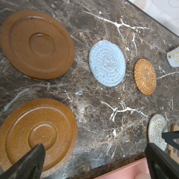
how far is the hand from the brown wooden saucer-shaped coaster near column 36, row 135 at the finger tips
108 millimeters
